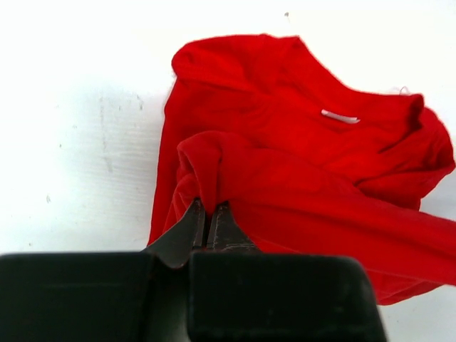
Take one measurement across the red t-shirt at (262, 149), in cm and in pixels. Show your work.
True span: about 26.3 cm
Endpoints: (164, 124), (427, 193)
Apparent span = sqrt((427 - 164)^2 + (193 - 124)^2) = 272 px
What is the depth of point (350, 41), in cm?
23.9
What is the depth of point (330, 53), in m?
0.24
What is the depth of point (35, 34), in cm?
21.0
